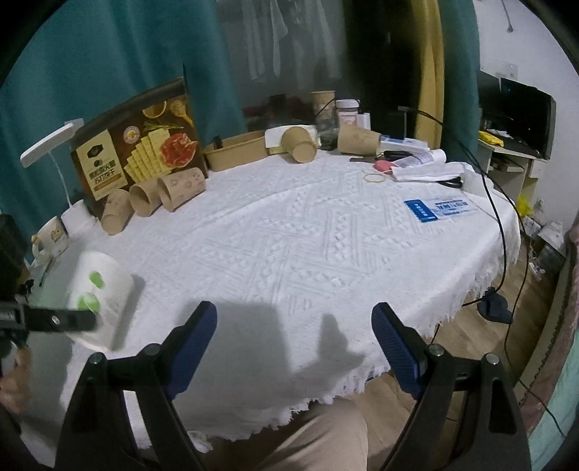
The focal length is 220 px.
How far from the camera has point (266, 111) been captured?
0.944 meters

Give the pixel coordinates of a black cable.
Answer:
[495,207]

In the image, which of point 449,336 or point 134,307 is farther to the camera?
point 449,336

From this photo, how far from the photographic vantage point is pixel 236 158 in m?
0.500

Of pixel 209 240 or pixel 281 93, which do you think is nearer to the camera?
pixel 209 240

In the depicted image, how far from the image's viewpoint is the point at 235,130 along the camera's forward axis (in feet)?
1.809

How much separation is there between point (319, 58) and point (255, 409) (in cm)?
146.9

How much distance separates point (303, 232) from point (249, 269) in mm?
81

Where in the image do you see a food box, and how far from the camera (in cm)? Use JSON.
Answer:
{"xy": [138, 148], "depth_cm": 37.7}

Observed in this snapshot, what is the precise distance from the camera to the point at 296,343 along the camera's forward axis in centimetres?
16.3

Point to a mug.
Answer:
[51,236]

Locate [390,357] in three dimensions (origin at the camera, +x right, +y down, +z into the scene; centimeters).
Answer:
(4.4, 5.2, 8.4)

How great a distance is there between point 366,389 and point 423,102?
1.120 metres

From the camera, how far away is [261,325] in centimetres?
18.1

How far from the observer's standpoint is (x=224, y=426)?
12.2cm

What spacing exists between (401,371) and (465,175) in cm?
37.6

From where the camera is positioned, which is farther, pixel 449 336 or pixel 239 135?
pixel 449 336

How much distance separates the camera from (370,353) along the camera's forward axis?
157 millimetres

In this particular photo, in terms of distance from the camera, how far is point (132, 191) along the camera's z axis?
36.8cm

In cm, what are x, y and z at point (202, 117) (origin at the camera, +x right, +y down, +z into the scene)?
(-24.1, -33.2, 48.8)
